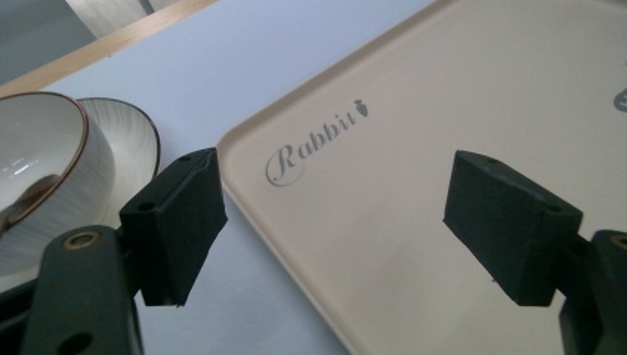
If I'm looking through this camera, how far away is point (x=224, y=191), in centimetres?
23.4 centimetres
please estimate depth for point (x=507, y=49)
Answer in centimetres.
27.9 centimetres
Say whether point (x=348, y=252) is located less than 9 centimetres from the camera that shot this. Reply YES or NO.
NO
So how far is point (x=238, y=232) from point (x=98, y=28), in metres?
2.198 metres
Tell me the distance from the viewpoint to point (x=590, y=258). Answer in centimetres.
6.7 centimetres
